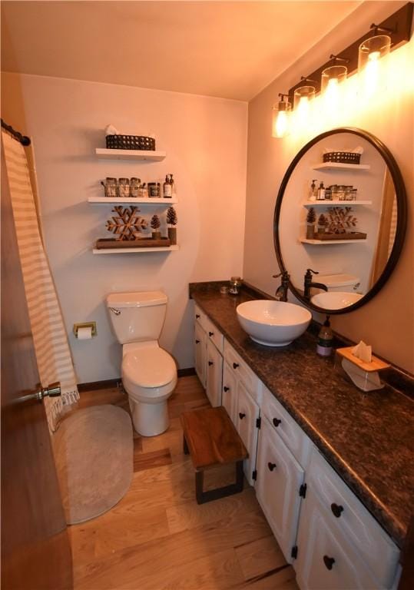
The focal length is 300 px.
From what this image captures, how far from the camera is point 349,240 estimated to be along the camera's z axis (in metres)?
1.46

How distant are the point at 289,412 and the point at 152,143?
1929 mm

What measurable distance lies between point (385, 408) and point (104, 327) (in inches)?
80.0

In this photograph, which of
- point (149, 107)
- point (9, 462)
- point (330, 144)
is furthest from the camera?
point (149, 107)

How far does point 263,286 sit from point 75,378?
1.64 m

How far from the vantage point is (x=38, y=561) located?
0.80 m

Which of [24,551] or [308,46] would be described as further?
[308,46]

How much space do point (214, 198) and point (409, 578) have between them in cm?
234

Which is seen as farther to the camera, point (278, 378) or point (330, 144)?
point (330, 144)

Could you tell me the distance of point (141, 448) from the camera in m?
1.96

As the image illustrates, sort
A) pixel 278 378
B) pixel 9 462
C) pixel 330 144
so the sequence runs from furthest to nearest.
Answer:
pixel 330 144, pixel 278 378, pixel 9 462

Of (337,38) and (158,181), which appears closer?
(337,38)

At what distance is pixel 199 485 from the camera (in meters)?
1.57

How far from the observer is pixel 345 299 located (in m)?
1.47

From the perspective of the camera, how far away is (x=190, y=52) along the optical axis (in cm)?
164

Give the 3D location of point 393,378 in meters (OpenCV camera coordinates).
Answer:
(0.76, 0.34, 1.21)

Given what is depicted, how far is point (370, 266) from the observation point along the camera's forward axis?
1.31 m

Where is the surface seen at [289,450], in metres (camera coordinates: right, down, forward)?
(0.33, 0.62, 1.18)

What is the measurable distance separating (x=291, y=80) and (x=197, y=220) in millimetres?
1115

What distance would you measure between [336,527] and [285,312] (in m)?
1.06

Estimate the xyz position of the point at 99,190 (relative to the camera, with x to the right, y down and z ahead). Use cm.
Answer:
(-80, -78, 221)

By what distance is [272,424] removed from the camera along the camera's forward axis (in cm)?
131

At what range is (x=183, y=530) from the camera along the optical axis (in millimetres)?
1479
